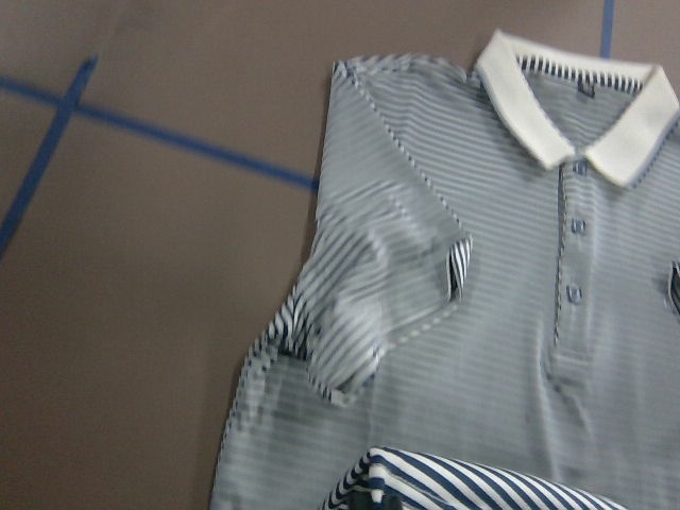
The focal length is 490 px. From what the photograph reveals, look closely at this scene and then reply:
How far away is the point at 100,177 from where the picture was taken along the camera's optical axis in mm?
329

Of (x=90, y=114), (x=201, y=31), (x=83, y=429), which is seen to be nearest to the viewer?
(x=83, y=429)

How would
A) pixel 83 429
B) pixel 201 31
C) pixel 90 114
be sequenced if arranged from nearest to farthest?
pixel 83 429 → pixel 90 114 → pixel 201 31

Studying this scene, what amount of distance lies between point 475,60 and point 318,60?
0.131 metres

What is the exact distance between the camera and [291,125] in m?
0.361

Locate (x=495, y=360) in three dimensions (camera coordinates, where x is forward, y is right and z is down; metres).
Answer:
(0.340, 0.107, 0.071)

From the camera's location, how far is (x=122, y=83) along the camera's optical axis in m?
0.345

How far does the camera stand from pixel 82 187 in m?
0.325

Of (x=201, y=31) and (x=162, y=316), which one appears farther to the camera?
(x=201, y=31)

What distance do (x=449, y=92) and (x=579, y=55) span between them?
0.133 metres

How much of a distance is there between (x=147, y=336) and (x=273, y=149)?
0.154 metres

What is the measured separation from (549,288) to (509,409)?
9.4cm

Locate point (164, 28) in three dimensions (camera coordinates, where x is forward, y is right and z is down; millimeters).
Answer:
(358, -128, -167)

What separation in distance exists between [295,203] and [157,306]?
115mm

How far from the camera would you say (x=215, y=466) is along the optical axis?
30.5 cm

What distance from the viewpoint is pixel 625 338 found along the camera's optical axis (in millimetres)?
363

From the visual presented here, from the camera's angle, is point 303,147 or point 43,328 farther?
point 303,147

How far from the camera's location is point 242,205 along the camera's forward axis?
342 mm

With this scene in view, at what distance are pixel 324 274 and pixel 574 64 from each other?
28.6cm

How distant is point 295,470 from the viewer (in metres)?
0.305

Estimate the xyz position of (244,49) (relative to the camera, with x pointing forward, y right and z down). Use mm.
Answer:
(367, -71, -155)

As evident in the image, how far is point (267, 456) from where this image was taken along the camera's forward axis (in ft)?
1.001
